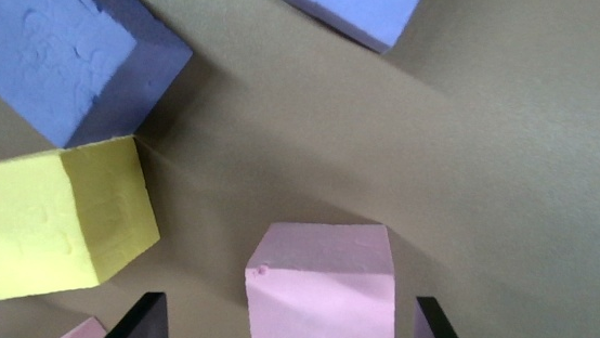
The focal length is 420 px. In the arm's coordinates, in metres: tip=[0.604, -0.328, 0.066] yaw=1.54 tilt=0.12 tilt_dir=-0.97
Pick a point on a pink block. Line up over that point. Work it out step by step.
Pink block: pixel (321, 313)
Where the gripper would land: (295, 305)
Error right in the image ≈ 0.011 m
Error up in the image ≈ -0.004 m
Image right, in the arm's axes = (cos(yaw), sin(yaw)) = (cos(1.54), sin(1.54)) = (0.031, 1.000)
Image up, in the arm's axes = (-sin(yaw), cos(yaw)) = (-1.000, 0.031)
Move = error right · image right + error up · image up = 0.011 · (0.031, 1.000) + (-0.004) · (-1.000, 0.031) = (0.004, 0.011) m
New position = tip + move = (0.604, -0.328) + (0.004, 0.011) = (0.608, -0.317) m
Distance to move = √(0.004² + 0.011²) = 0.012 m
Lined up before moving (within 0.02 m)? 0.012 < 0.02, so yes
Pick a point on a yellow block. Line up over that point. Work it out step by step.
Yellow block: pixel (60, 219)
Where the gripper would land: (295, 305)
Error right in the image ≈ -0.104 m
Error up in the image ≈ 0.034 m
Image right, in the arm's axes = (cos(yaw), sin(yaw)) = (cos(1.54), sin(1.54)) = (0.031, 1.000)
Image up, in the arm's axes = (-sin(yaw), cos(yaw)) = (-1.000, 0.031)
Move = error right · image right + error up · image up = -0.104 · (0.031, 1.000) + 0.034 · (-1.000, 0.031) = (-0.037, -0.103) m
New position = tip + move = (0.604, -0.328) + (-0.037, -0.103) = (0.567, -0.431) m
Distance to move = √((-0.037)² + (-0.103)²) = 0.109 m
Lined up before moving (within 0.02 m)? 0.109 ≥ 0.02, so no
